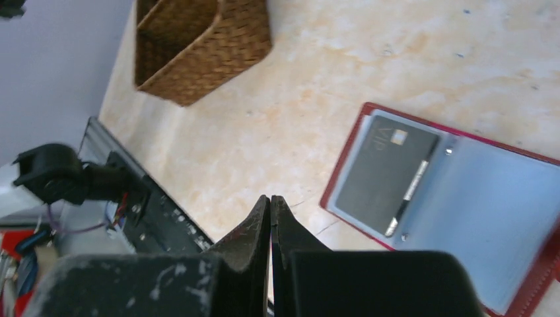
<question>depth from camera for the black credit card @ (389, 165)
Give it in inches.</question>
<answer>8.8</answer>
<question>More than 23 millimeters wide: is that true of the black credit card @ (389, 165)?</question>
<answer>yep</answer>
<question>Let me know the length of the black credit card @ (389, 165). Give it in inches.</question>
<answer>3.4</answer>
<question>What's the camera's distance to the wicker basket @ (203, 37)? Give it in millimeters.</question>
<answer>299</answer>
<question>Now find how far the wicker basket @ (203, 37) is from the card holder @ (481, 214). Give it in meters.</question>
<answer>0.292</answer>
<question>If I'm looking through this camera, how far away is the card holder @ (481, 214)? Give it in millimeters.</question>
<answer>185</answer>
